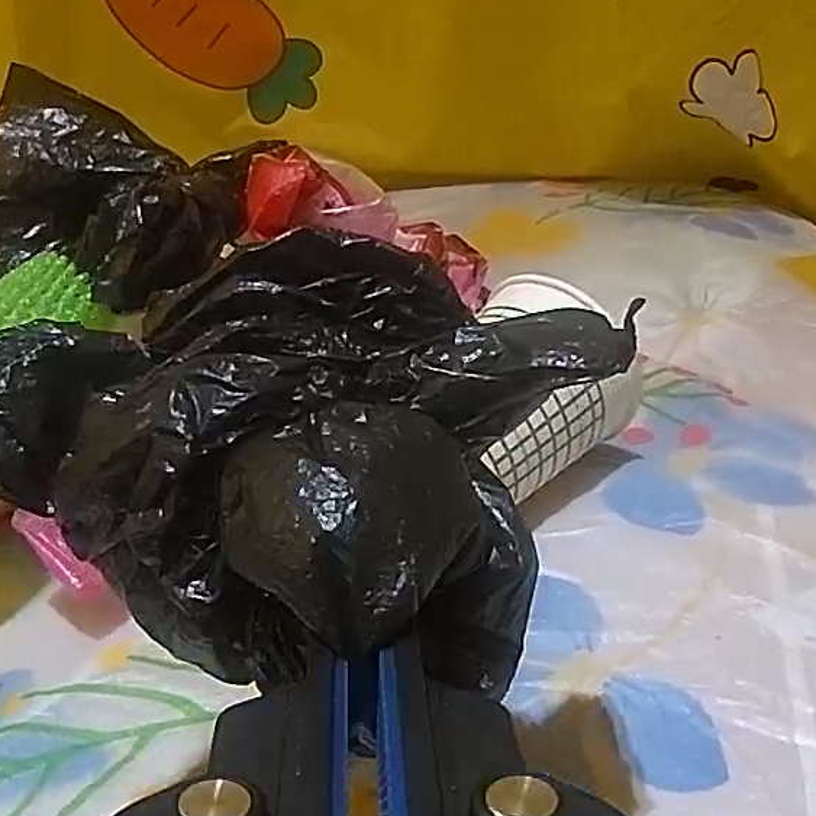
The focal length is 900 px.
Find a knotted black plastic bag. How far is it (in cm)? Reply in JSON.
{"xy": [271, 473], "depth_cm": 11.6}
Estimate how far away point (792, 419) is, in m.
0.328
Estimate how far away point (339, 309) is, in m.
0.148
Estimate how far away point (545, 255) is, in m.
0.473
